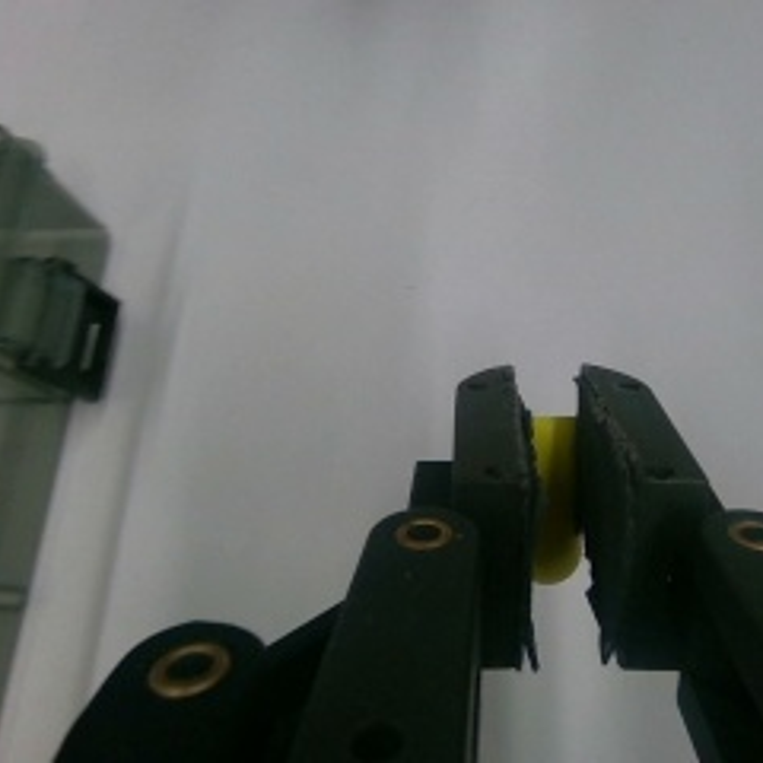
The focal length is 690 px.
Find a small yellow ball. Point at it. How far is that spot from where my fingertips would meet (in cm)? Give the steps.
Where the fingertips would meet: at (545, 427), depth ≈ 11.4 cm
Small yellow ball: at (554, 510), depth ≈ 9.1 cm
Forward = object depth − fingertip depth = 9.1 − 11.4 = -2.3 cm
Right of the fingertips ≈ -0.1 cm
Down from the fingertips ≈ 1.0 cm
Distance = √(forward² + right² + down²) = √((-2.3)² + (-0.1)² + 1.0²) = 2.5 cm
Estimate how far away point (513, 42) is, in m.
0.202
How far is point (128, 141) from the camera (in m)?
0.202
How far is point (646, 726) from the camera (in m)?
0.141
